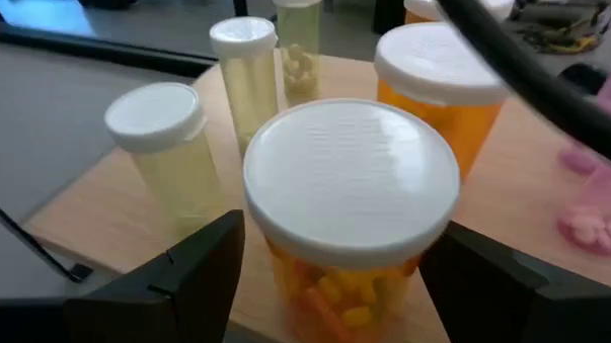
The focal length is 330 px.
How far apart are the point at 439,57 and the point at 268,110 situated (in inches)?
3.13

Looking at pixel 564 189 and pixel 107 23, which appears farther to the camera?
pixel 107 23

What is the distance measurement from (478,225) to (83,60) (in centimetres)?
40.7

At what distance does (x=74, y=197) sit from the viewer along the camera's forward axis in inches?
5.95

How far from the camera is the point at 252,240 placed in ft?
0.432

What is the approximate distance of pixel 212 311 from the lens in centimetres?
7.6

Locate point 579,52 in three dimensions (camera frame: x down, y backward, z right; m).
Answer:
(-0.778, -2.127, 1.780)

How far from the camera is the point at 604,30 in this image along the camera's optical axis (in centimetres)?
229.7

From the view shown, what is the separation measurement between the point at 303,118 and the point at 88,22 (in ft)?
11.475

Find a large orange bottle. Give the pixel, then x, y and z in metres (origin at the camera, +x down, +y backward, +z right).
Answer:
(352, 184), at (0.003, -0.076, 0.011)

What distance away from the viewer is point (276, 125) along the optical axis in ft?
0.307

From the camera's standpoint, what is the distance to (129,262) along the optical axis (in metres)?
0.127

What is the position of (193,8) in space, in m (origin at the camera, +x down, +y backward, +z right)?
(-1.457, -2.923, -1.004)

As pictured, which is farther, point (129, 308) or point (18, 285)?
point (18, 285)

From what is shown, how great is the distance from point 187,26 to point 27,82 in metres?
2.622

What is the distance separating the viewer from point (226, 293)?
0.086 metres

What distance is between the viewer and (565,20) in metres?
2.385

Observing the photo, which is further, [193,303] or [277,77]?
[277,77]
